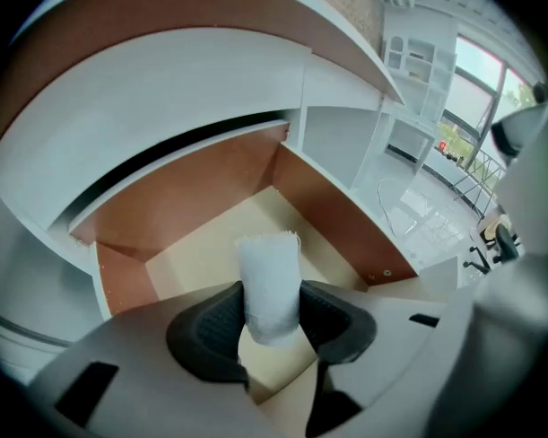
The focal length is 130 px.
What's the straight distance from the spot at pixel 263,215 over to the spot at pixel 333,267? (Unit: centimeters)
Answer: Looks like 15.0 cm.
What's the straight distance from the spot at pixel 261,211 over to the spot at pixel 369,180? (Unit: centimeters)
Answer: Looks like 139.9 cm.
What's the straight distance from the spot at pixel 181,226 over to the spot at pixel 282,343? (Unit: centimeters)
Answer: Looks like 18.9 cm.
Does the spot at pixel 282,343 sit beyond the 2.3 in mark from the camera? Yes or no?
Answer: Yes.
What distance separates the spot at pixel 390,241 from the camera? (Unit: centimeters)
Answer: 13.8 cm or so.
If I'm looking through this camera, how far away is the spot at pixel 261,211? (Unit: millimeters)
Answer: Approximately 238 mm.
